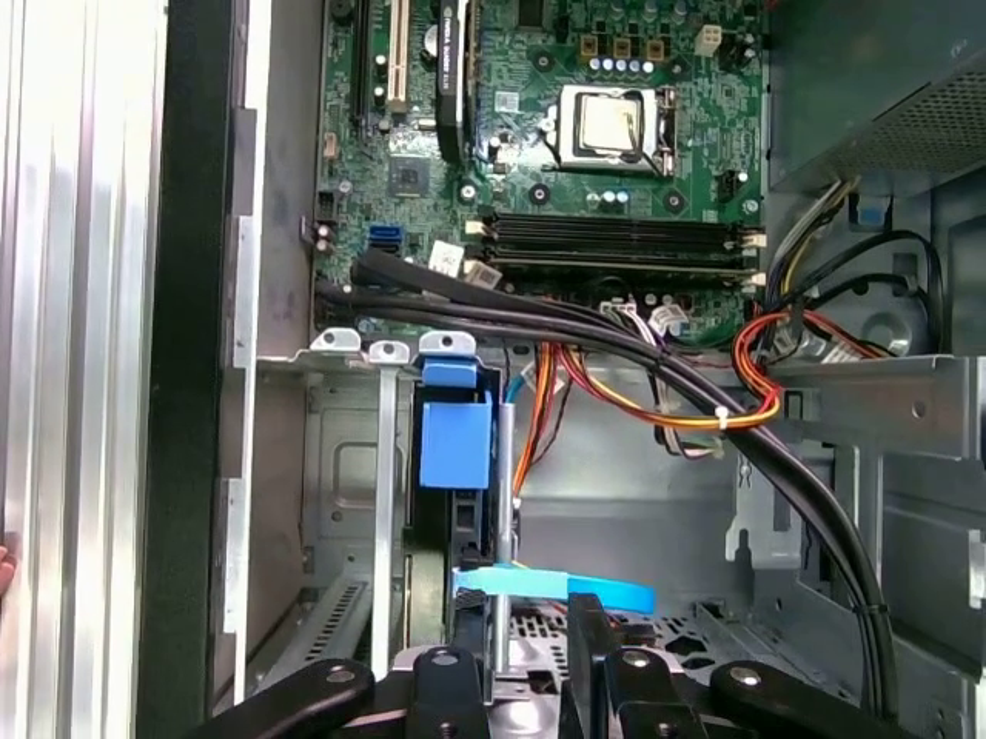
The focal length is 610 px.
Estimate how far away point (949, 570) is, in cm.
25.9
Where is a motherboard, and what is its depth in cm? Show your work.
Pixel: (539, 147)
Endpoints: (319, 165), (760, 165)
Size in the image = 760 − 319 = 441 px
Actual size ≈ 24.5 cm
Depth = focal length × actual size / size in the image = 610 × 24.5 / 441 = 33.9 cm
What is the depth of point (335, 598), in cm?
29.8
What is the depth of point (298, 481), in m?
0.325
